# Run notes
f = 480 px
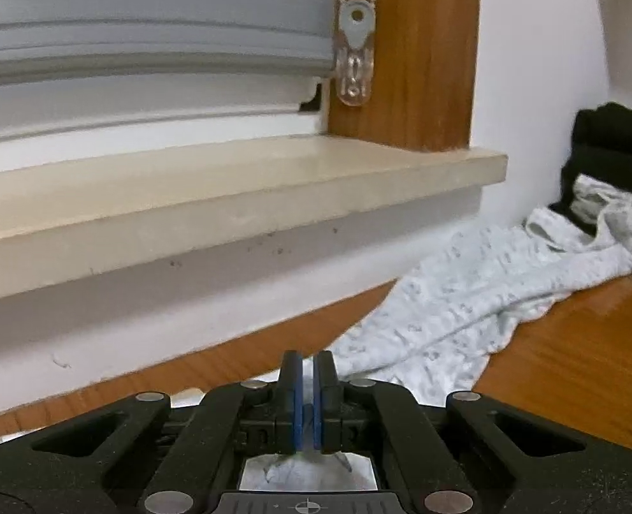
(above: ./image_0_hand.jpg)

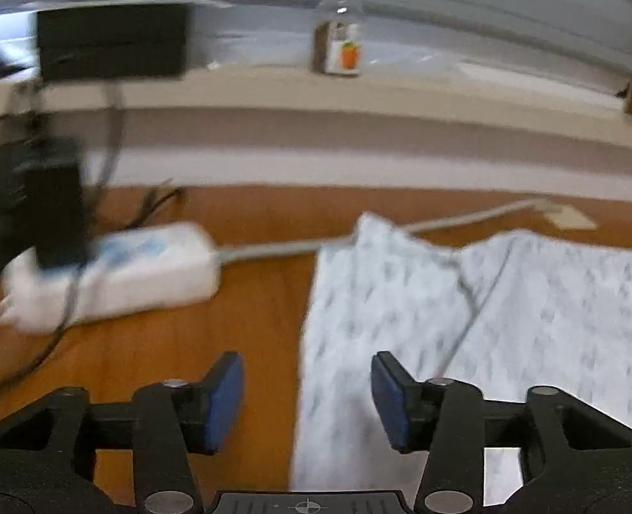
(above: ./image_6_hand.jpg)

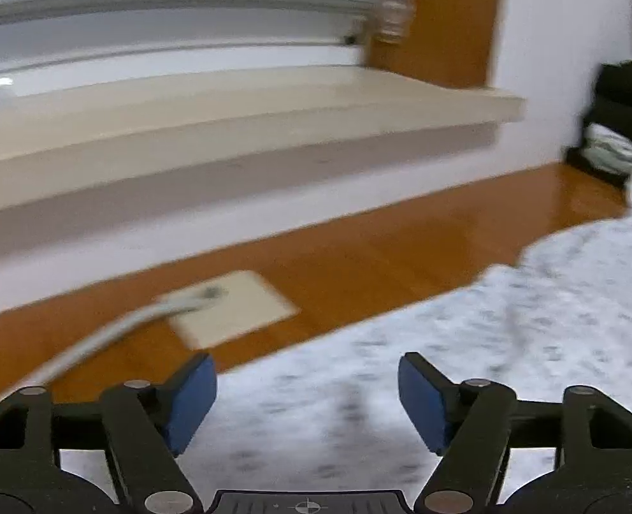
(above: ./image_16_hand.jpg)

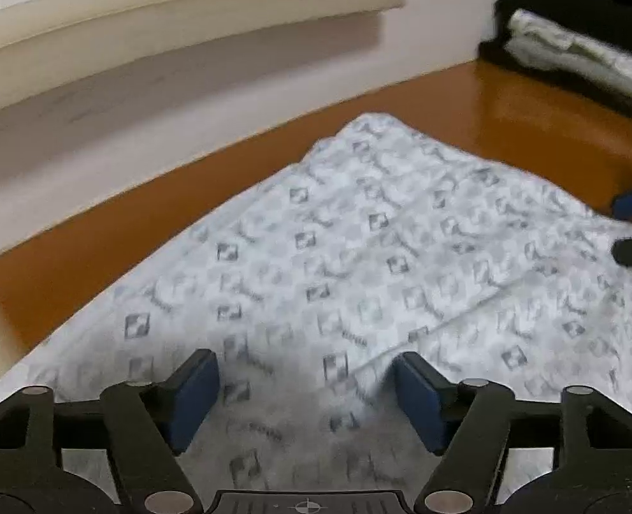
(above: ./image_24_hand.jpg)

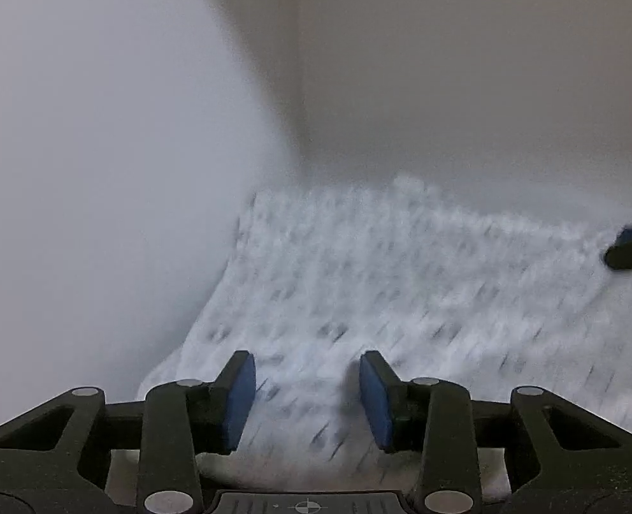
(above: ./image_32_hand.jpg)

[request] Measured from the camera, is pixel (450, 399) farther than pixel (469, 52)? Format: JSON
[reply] {"value": false}
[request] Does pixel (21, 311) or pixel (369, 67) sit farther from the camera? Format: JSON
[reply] {"value": "pixel (369, 67)"}
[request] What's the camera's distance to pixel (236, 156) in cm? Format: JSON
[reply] {"value_cm": 27.9}
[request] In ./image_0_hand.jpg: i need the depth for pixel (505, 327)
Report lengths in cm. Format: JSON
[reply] {"value_cm": 32.3}
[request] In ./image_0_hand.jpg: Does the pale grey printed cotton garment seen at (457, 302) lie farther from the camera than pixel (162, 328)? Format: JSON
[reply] {"value": true}
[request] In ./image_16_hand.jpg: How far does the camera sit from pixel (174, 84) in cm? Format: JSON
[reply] {"value_cm": 32.0}
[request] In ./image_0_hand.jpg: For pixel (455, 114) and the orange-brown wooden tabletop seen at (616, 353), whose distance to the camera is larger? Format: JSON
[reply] {"value": "pixel (455, 114)"}
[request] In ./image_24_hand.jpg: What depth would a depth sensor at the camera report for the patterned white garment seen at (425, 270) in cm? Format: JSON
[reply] {"value_cm": 19.4}
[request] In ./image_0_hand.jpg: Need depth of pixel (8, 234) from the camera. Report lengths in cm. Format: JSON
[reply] {"value_cm": 16.0}
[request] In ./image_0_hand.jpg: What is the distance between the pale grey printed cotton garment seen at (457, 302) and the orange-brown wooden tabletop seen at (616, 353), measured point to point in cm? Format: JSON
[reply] {"value_cm": 13.5}
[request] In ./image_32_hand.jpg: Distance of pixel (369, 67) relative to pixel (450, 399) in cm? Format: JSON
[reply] {"value_cm": 27.8}
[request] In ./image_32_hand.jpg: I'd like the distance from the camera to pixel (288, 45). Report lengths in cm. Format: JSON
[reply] {"value_cm": 32.1}
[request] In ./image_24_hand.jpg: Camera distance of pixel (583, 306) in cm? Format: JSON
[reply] {"value_cm": 18.5}
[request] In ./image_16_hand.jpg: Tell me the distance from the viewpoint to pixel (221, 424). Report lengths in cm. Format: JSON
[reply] {"value_cm": 20.3}
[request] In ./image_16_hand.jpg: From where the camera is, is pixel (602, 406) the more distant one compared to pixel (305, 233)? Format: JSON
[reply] {"value": false}
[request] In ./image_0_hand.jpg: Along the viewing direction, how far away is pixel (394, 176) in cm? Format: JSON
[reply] {"value_cm": 31.1}
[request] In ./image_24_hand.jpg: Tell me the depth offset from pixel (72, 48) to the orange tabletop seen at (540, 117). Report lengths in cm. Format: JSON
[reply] {"value_cm": 22.6}
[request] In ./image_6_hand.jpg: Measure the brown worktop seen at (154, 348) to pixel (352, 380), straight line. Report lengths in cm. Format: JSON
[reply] {"value_cm": 10.6}
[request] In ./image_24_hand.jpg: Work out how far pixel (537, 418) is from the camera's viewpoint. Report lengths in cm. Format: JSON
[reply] {"value_cm": 8.7}
